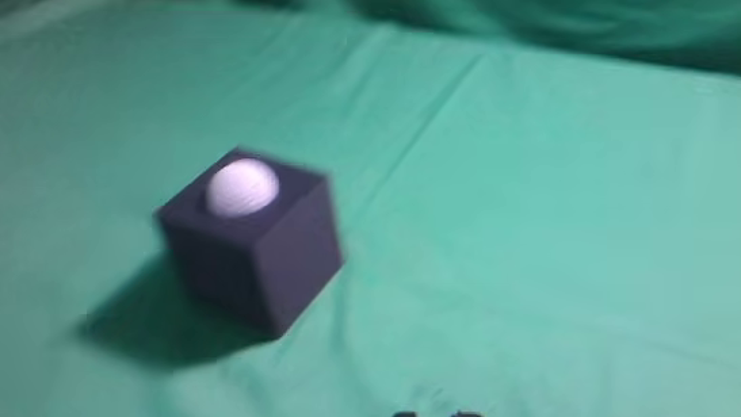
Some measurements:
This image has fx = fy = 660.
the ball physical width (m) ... 0.043
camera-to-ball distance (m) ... 0.408
